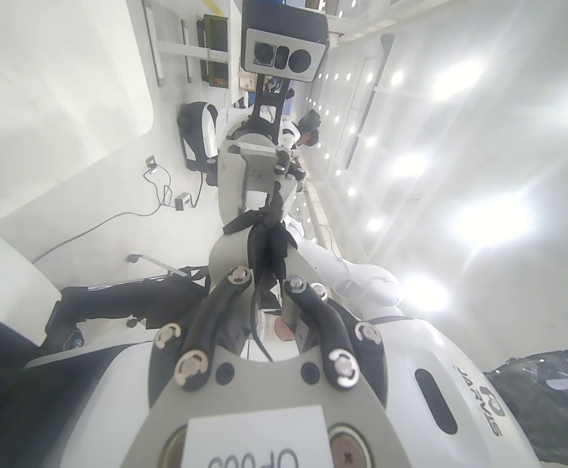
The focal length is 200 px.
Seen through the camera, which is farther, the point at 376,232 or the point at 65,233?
the point at 376,232

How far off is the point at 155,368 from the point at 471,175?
5.184m

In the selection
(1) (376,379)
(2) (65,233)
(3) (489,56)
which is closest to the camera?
(1) (376,379)

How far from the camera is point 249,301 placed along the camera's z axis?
0.094 meters

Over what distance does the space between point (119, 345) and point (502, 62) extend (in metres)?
5.785

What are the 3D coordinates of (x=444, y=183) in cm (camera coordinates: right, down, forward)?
(341.6, -98.1, 393.6)

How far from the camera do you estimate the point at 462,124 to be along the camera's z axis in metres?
3.675

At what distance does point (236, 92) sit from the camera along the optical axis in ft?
5.741

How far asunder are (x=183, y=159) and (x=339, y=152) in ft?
17.833

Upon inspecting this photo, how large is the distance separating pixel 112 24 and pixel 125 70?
0.191 ft

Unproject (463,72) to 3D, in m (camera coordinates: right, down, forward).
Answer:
(3.469, -2.927, 3.603)

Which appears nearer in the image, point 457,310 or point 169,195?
point 169,195

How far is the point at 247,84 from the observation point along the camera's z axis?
71.92 inches

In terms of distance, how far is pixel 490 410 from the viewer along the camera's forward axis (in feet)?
0.850

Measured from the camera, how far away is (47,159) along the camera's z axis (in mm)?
241

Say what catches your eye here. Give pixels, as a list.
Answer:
- thin black zip tie [254,325]

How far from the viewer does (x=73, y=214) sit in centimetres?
97.6

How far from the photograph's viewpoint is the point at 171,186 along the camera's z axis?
6.354ft
